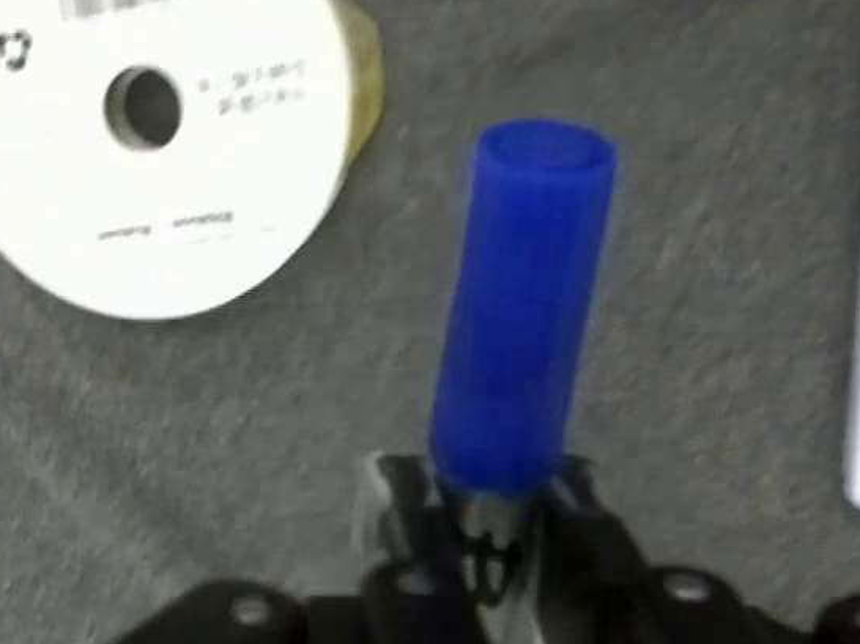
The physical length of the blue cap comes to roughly 50 millimetres.
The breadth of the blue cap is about 17 millimetres.
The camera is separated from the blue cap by 139 millimetres.
